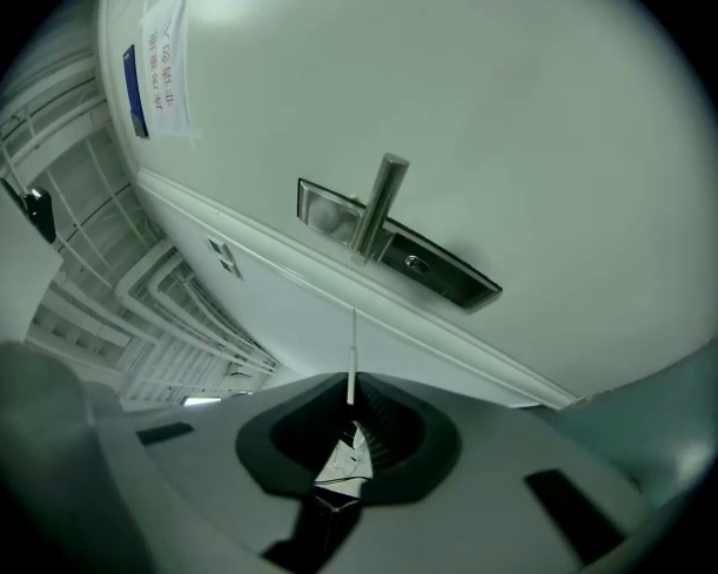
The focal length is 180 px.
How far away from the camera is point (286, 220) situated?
0.290 meters

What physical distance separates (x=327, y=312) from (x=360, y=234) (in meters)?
0.376

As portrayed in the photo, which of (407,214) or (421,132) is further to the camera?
(407,214)

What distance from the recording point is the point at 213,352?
169.8cm

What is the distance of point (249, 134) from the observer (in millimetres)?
181

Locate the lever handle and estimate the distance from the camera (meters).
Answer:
(378, 204), 0.144 meters

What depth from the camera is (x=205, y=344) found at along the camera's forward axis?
149.9cm

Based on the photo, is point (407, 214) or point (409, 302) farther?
point (409, 302)

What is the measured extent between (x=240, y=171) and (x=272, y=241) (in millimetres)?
149

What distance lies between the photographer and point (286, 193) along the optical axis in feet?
0.801

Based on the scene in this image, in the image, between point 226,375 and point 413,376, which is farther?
point 226,375

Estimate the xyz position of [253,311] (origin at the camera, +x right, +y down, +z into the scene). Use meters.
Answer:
(-0.652, 0.153, 0.992)

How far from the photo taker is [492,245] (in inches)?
7.17

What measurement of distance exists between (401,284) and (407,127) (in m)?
0.226

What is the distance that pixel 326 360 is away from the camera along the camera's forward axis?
1089 millimetres

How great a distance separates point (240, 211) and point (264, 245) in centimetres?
9.4

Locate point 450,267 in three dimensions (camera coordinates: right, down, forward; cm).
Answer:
(12.2, -2.7, 22.2)

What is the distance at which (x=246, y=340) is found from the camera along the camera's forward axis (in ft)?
7.757

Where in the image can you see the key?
(354, 339)
